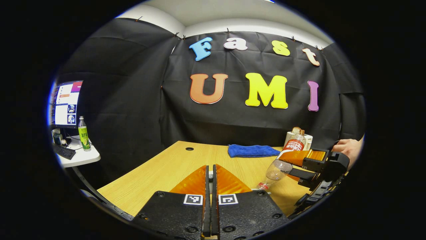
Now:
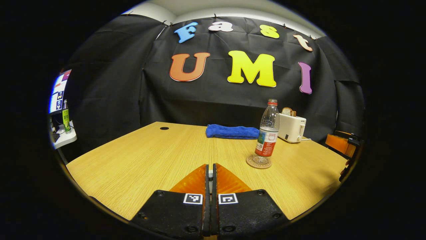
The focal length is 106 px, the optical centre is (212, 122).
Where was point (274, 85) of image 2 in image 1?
[286, 107]
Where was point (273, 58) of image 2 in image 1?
[285, 80]
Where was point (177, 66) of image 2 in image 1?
[197, 88]
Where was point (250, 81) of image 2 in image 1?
[265, 104]
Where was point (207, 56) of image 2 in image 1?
[225, 77]
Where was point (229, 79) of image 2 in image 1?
[246, 102]
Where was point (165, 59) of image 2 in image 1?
[184, 78]
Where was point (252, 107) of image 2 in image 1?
[267, 128]
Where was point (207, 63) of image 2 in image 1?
[225, 85]
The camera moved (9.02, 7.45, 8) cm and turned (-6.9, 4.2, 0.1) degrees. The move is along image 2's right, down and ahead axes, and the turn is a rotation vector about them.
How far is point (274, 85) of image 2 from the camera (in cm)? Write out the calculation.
Match in image 1: (286, 107)
Lens distortion: too large to triangulate
Estimated depth ~ 61.3 cm
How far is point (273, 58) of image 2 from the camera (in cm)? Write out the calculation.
Match in image 1: (285, 80)
Lens distortion: too large to triangulate
Estimated depth ~ 57.5 cm
